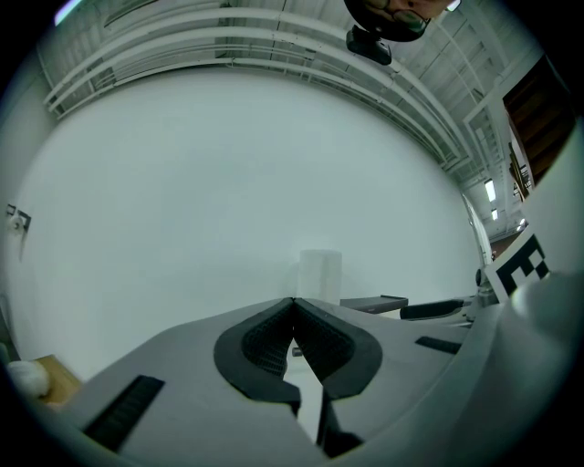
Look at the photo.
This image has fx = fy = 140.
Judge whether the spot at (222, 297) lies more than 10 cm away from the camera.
yep
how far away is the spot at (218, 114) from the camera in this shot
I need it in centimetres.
around 42.9 cm
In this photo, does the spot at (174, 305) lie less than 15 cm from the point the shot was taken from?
nope
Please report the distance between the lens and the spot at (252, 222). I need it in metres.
around 0.325 m
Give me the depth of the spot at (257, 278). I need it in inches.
around 11.3 in
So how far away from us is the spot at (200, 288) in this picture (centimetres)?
around 24.6 cm
